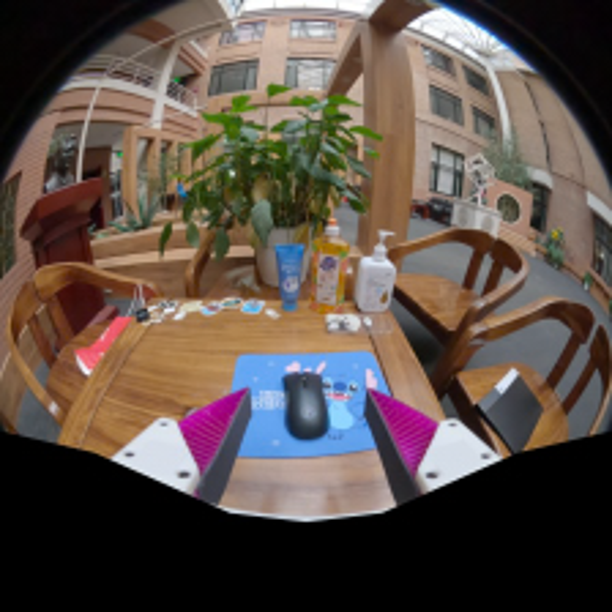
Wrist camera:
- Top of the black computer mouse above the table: 0.039 m
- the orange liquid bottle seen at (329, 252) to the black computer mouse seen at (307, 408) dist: 0.333 m
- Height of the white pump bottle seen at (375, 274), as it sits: 0.126 m
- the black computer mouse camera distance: 0.300 m
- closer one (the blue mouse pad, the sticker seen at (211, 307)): the blue mouse pad
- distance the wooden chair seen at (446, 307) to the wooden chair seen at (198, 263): 1.096 m
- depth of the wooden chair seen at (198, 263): 0.909 m
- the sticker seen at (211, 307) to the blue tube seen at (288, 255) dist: 0.242 m
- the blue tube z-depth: 0.524 m
